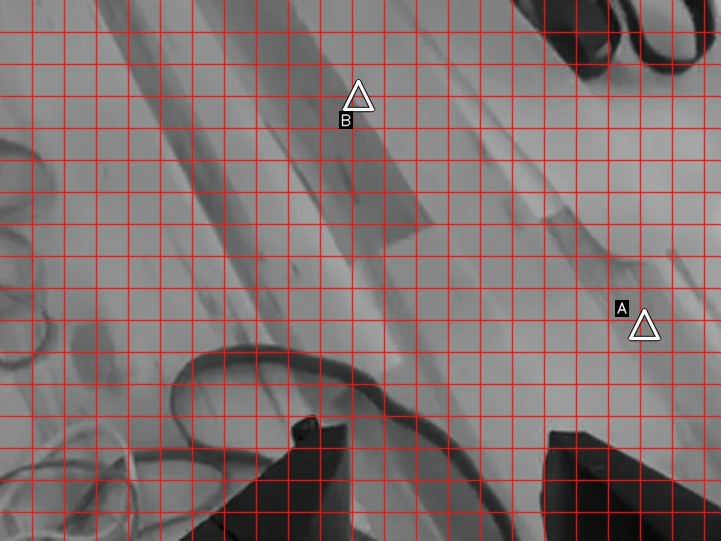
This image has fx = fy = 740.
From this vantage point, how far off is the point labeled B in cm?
35.9
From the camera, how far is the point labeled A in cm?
31.6
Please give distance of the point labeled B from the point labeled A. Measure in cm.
16.8
